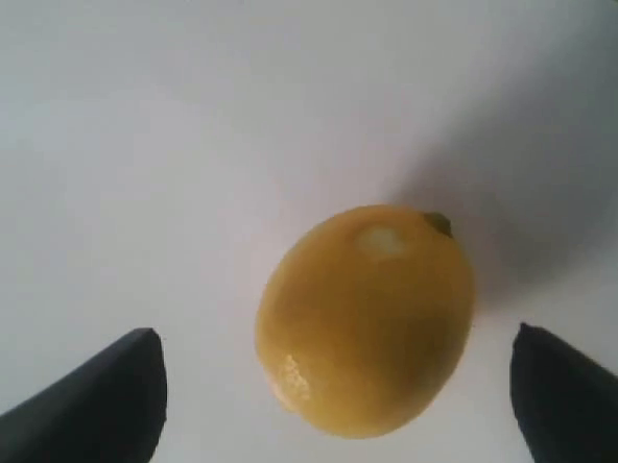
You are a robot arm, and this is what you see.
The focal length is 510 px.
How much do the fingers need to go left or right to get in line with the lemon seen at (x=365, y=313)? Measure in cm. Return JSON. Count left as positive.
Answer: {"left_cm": -0.6}
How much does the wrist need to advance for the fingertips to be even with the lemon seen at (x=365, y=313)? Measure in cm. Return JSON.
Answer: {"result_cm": 0.5}
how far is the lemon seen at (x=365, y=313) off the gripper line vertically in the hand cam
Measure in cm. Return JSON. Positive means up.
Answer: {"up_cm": 1.0}
